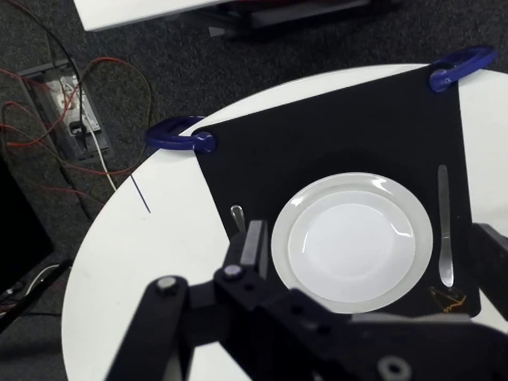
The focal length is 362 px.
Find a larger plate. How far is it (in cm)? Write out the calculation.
Pixel: (280, 245)
Edges: (286, 204), (420, 277)
Size in the image = sqrt((420 - 286)^2 + (277 - 204)^2) = 153 px
Actual size: about 24.1 cm
Depth = focal length * actual size / size in the image = 362 * 24.1 / 153 = 57.0 cm
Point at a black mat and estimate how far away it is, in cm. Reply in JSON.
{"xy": [330, 131], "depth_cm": 50.5}
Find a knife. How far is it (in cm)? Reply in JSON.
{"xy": [444, 227], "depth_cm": 55.5}
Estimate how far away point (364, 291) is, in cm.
58.2
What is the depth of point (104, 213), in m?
0.56
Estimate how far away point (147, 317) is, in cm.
9.4
